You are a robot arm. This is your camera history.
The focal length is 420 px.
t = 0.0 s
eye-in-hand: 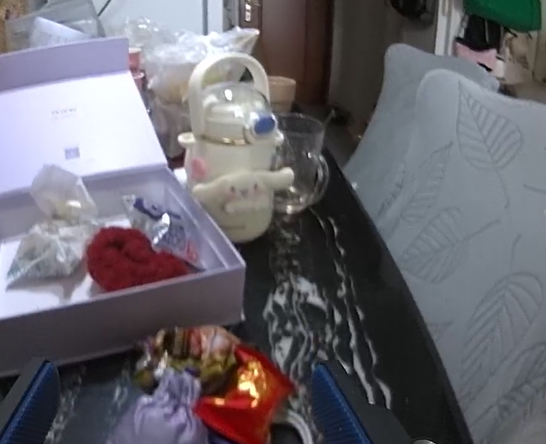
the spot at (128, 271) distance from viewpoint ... 32.2 cm
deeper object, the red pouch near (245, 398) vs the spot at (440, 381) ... the spot at (440, 381)
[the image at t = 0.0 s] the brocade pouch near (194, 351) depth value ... 26.8 cm
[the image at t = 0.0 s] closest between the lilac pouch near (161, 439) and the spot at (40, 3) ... the lilac pouch near (161, 439)
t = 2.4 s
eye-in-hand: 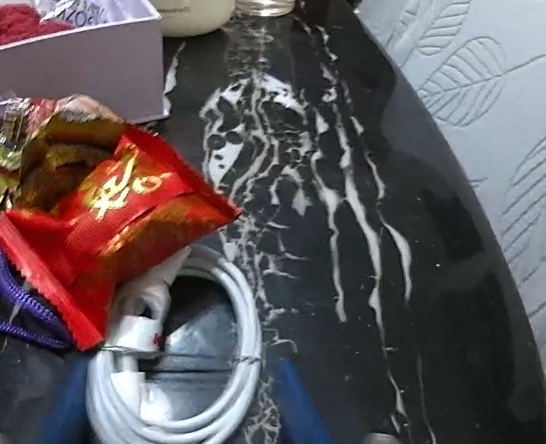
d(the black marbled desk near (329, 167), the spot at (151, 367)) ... 13.0 cm
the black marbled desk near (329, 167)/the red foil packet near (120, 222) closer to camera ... the red foil packet
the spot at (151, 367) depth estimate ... 12.1 cm
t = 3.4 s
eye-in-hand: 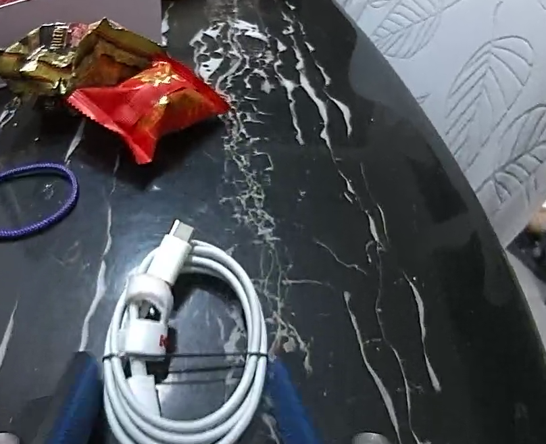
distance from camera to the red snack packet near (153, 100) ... 17.8 cm
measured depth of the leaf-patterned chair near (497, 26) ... 31.7 cm
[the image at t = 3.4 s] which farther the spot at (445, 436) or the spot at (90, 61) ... the spot at (90, 61)
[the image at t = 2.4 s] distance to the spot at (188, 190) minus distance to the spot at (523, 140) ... -16.1 cm
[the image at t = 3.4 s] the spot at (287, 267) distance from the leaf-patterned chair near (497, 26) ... 33.1 cm
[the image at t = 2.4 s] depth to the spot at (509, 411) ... 13.0 cm
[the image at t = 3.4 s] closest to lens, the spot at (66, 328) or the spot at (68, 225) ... the spot at (66, 328)
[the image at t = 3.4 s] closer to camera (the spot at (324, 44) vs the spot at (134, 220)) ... the spot at (134, 220)
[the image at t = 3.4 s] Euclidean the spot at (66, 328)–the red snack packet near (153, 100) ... 10.7 cm
